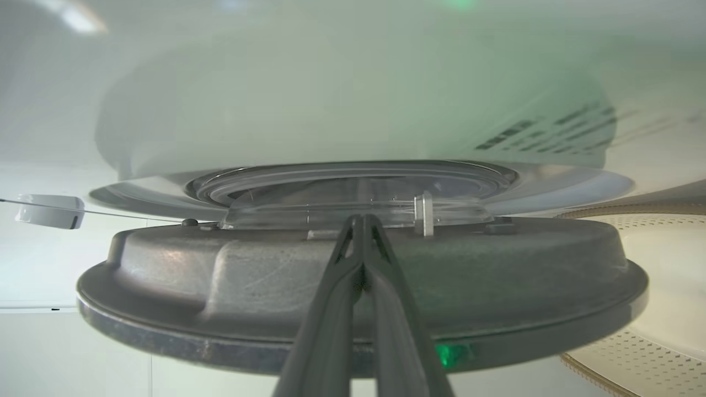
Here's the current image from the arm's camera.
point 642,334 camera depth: 14.5 inches.
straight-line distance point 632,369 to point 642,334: 2.0 inches.
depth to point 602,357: 15.7 inches.
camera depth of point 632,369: 14.2 inches.
